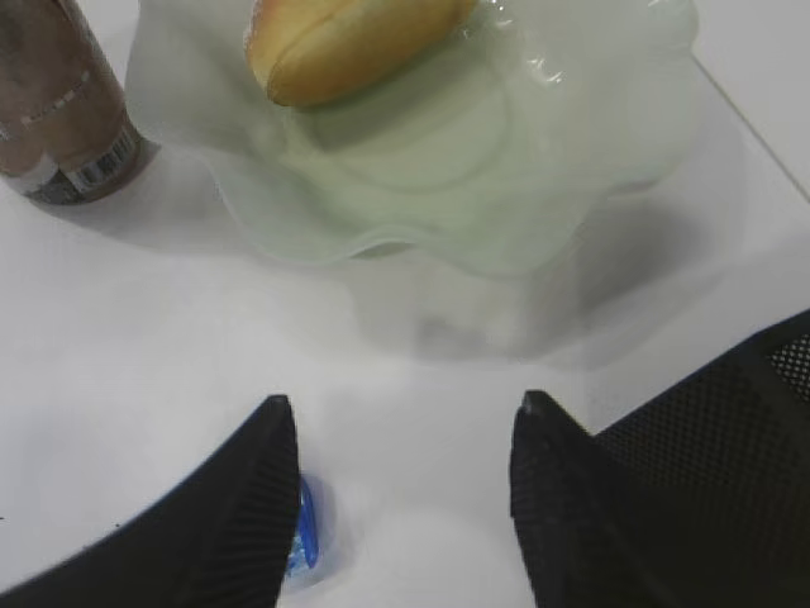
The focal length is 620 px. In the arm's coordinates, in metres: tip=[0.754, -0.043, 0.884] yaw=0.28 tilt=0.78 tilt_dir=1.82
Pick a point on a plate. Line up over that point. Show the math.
Plate: at (506, 190)
Spot straight below the gripper: (388, 454)
Error right in the picture: about 0.052 m
Error up in the picture: about 0.108 m
Picture right, in the arm's axes = (cos(yaw), sin(yaw)) = (cos(0.28), sin(0.28)) = (0.961, 0.276)
Picture up, in the arm's axes = (-sin(yaw), cos(yaw)) = (-0.276, 0.961)
Move = error right * picture right + error up * picture up = 0.052 * (0.961, 0.276) + 0.108 * (-0.276, 0.961) = (0.020, 0.118) m
New position = tip + move = (0.754, -0.043) + (0.020, 0.118) = (0.774, 0.075) m
Length of the move = sqrt(0.020^2 + 0.118^2) = 0.120 m
Lined up before moving (within 0.02 m)? 0.120 >= 0.02, so no
